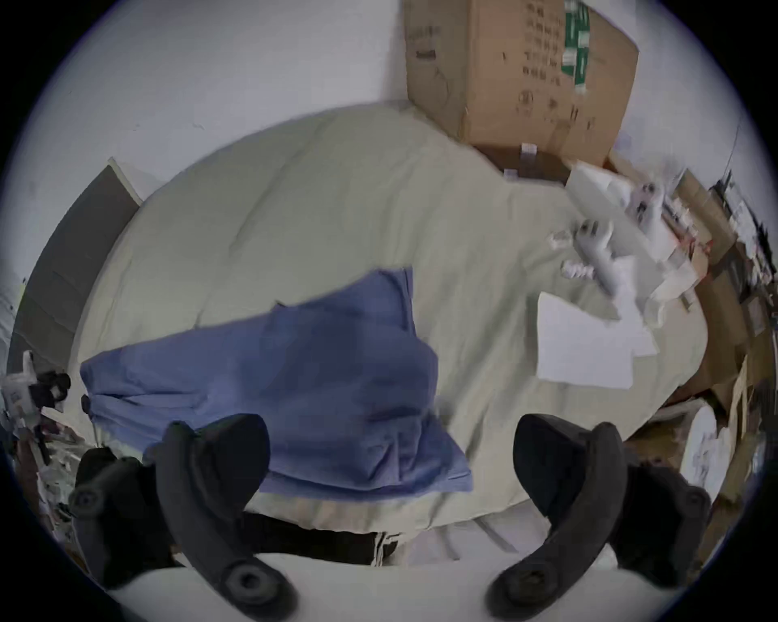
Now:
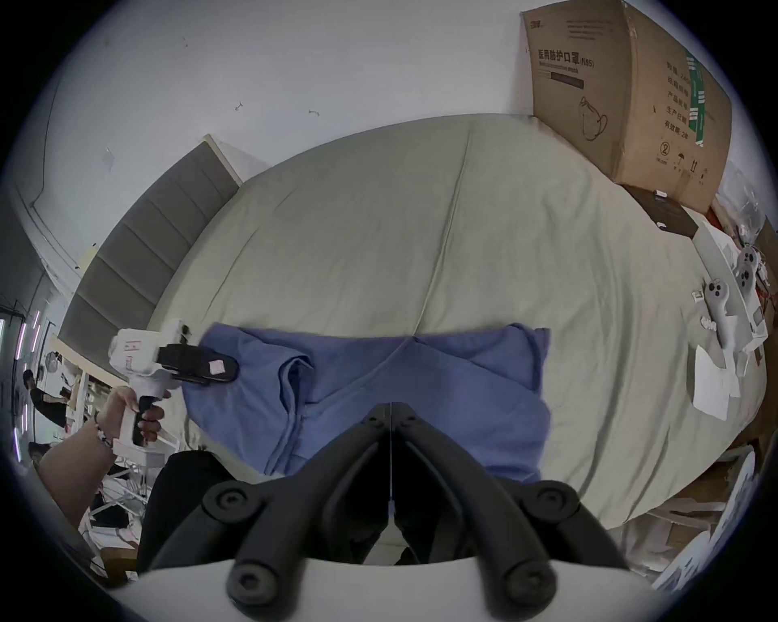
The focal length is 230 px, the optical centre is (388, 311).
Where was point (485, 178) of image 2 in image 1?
[303, 167]
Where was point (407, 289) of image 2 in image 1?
[201, 285]
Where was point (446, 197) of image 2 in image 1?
[259, 194]
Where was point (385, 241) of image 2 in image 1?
[202, 246]
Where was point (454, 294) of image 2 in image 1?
[228, 282]
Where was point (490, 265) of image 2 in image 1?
[262, 250]
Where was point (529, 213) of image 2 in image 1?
[324, 191]
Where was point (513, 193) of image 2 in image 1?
[320, 176]
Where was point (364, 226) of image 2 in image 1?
[194, 235]
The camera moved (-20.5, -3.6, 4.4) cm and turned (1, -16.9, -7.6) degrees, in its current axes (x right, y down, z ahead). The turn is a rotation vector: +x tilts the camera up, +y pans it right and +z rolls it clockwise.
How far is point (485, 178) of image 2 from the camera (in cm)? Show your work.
Same point in image 1: (303, 167)
Lens distortion: too large to triangulate
Depth by eye: about 37.9 cm
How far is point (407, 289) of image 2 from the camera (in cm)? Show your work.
Same point in image 1: (201, 285)
Lens distortion: too large to triangulate
Depth by eye: about 29.0 cm
